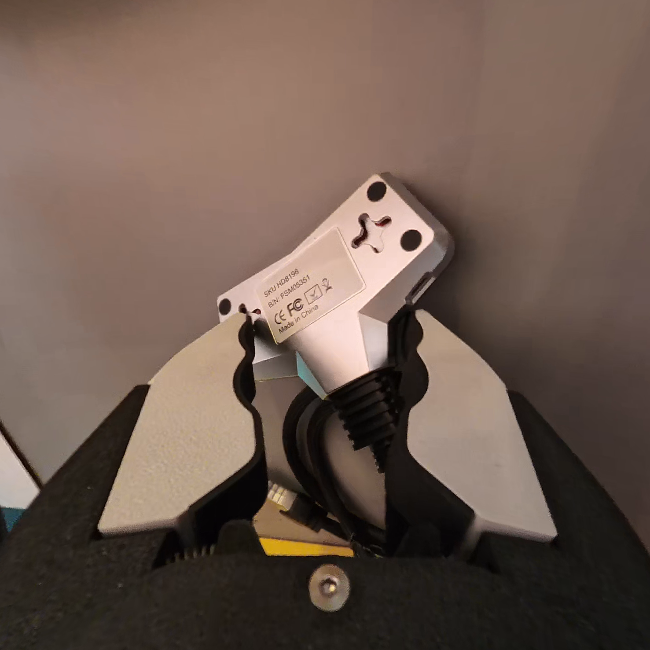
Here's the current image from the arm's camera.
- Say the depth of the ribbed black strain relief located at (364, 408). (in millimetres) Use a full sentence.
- The ribbed black strain relief located at (364, 408) is at a depth of 124 mm.
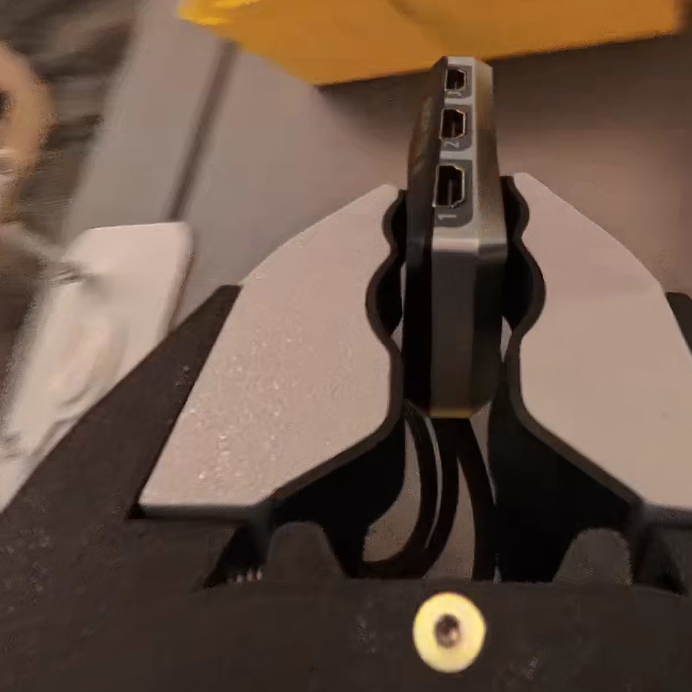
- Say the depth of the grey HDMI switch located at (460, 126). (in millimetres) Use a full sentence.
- The grey HDMI switch located at (460, 126) is at a depth of 111 mm.
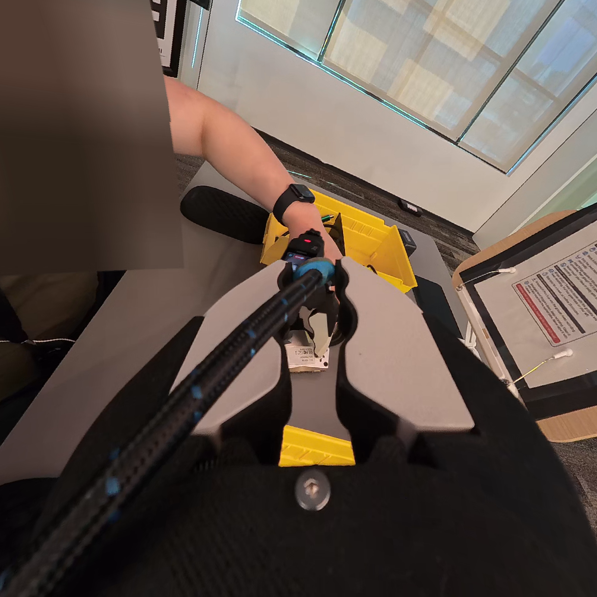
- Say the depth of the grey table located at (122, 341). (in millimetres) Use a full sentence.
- The grey table located at (122, 341) is at a depth of 396 mm.
